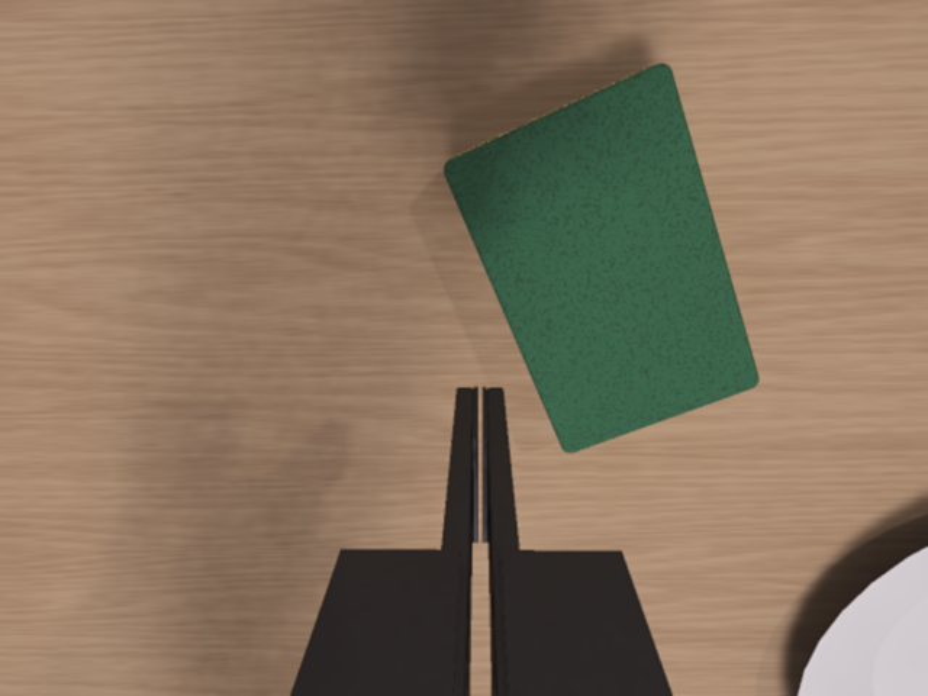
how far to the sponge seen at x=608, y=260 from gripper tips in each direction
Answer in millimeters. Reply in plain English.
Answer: 40 mm right, 19 mm up and 80 mm forward to reach the sponge seen at x=608, y=260.
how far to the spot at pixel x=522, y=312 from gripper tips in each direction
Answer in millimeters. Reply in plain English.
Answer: 14 mm right, 2 mm up and 80 mm forward to reach the spot at pixel x=522, y=312.
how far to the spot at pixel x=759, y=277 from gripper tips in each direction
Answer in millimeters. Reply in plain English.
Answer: 102 mm right, 7 mm up and 109 mm forward to reach the spot at pixel x=759, y=277.
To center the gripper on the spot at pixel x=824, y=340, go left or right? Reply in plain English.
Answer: Looks like right.
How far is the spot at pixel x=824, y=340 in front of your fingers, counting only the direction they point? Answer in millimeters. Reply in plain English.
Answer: About 110 mm, forward only.
